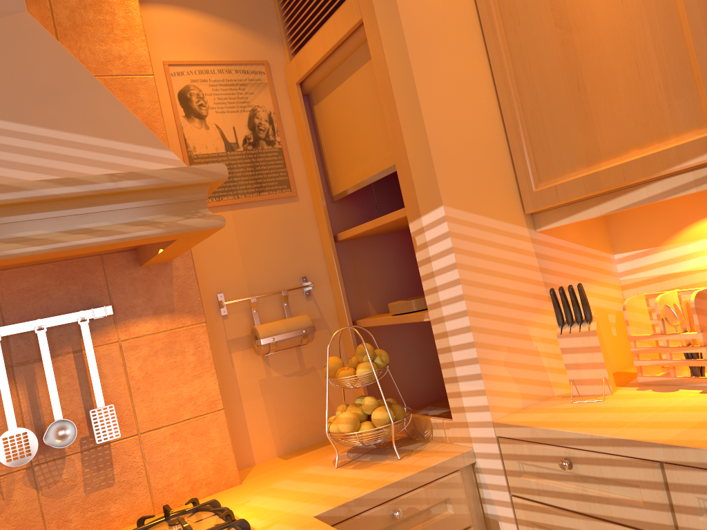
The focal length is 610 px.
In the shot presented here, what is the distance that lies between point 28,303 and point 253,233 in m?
0.72

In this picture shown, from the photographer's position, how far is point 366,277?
2.24 m

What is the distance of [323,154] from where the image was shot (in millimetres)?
2179

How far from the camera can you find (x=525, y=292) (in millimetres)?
1654

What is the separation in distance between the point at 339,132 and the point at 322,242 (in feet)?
1.26

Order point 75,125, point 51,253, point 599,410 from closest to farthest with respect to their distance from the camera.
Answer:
1. point 51,253
2. point 75,125
3. point 599,410

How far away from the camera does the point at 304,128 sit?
2.12 metres

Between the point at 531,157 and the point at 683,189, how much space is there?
411 millimetres

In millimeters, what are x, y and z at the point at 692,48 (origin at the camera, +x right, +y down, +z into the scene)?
(683, -435, 1232)

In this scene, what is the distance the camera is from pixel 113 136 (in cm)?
129

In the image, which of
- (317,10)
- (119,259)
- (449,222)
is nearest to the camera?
(449,222)

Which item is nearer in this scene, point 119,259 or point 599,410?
point 599,410

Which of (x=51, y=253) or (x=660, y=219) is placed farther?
(x=660, y=219)

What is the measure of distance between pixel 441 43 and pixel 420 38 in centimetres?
7

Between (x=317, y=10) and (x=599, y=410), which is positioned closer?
(x=599, y=410)

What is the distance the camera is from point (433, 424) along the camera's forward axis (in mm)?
1761

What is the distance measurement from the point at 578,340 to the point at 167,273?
44.6 inches

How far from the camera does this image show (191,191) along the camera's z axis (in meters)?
1.28

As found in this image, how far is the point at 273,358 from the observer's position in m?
2.02

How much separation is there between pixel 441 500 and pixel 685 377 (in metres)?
0.67

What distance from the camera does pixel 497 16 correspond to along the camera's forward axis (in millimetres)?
1654

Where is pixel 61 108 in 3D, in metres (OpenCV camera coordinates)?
(-0.61, -0.33, 1.29)

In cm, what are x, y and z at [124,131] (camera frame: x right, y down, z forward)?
(-49, -29, 131)
